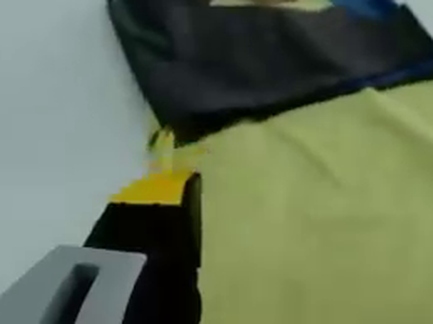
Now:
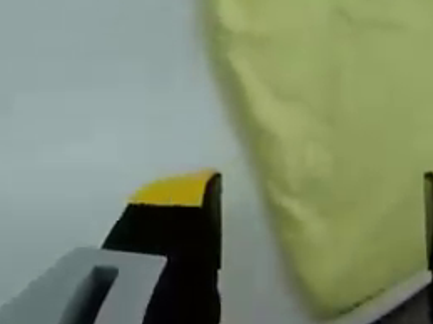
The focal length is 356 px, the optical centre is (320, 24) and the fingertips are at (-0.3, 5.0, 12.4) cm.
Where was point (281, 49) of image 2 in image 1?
[238, 285]
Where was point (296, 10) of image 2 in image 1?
[252, 230]
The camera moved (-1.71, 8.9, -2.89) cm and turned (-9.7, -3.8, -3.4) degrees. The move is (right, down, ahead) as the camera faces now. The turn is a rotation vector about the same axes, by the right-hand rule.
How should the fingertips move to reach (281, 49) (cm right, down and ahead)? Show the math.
Match in image 1: (238, 285)
Lens distortion: too large to triangulate
Depth by eye ≈ 19.2 cm
Right of the camera = (x - centre x) * depth / focal length = (281 - 320) * 19.2 / 356 = -2.1 cm
Down from the camera = (y - centre y) * depth / focal length = (49 - 24) * 19.2 / 356 = 1.3 cm
Offset = (right, down, depth) - fingertips = (-2.1, 1.3, 19.2) - (-0.3, 5.0, 12.4) = (-1.8, -3.7, 6.8) cm
Would closing now pinch that exact spot? no
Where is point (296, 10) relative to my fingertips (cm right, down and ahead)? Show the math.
Match in image 1: (252, 230)
Lens distortion: too large to triangulate
Depth by eye ≈ 21.7 cm
Right of the camera = (x - centre x) * depth / focal length = (296 - 320) * 21.7 / 356 = -1.5 cm
Down from the camera = (y - centre y) * depth / focal length = (10 - 24) * 21.7 / 356 = -0.9 cm
Offset = (right, down, depth) - fingertips = (-1.5, -0.9, 21.7) - (-0.3, 5.0, 12.4) = (-1.2, -5.9, 9.3) cm
Would closing now pinch that exact spot? no
